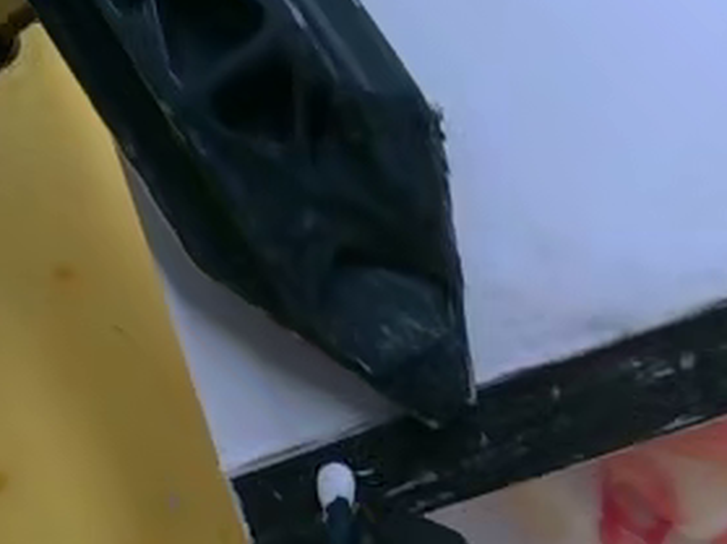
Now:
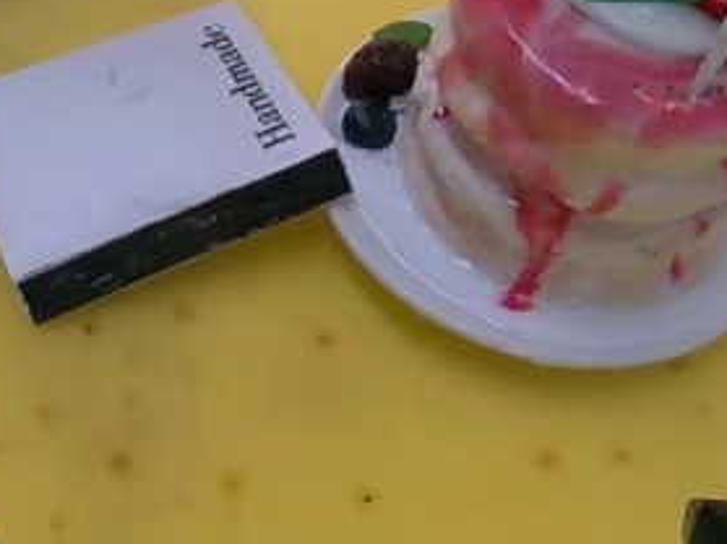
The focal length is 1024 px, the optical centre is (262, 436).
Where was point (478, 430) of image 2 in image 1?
out of view
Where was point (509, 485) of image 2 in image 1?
out of view
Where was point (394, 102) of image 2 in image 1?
hidden
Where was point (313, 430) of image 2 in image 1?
out of view
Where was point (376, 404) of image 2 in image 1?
out of view
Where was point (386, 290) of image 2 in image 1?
out of view
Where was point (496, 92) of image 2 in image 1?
hidden
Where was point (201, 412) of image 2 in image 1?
out of view
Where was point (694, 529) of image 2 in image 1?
on the gripper
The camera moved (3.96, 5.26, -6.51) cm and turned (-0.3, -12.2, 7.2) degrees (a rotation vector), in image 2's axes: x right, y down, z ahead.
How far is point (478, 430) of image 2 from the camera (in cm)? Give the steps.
Same point in image 1: out of view, so can't triangulate
Depth ~ 23.8 cm
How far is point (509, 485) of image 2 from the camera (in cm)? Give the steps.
Same point in image 1: out of view, so can't triangulate
Depth ~ 23.2 cm
